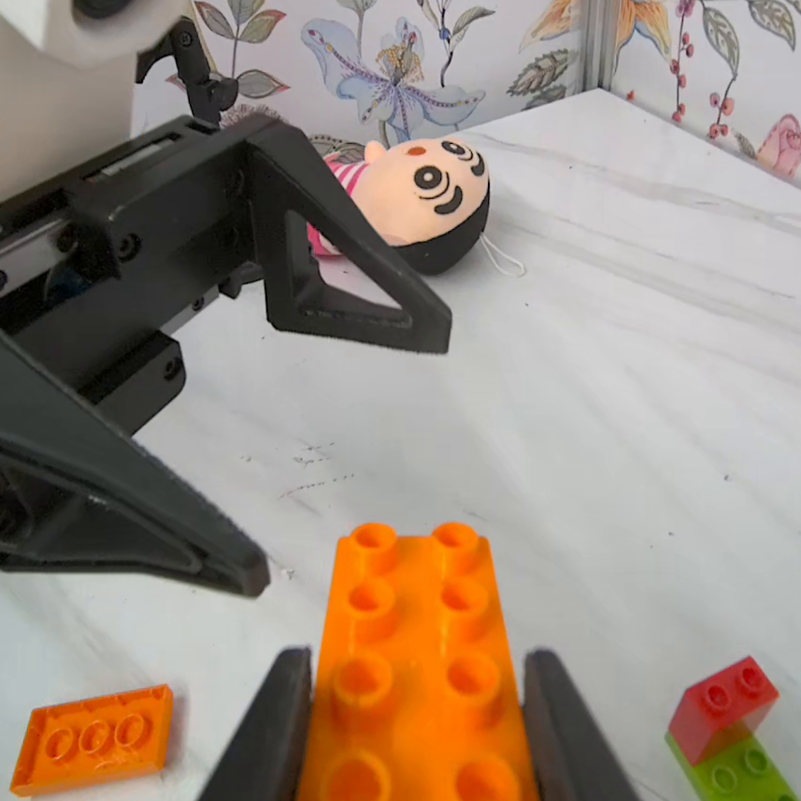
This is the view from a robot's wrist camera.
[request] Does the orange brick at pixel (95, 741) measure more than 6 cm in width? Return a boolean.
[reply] False
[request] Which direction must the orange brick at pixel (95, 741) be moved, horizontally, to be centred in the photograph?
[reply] Right.
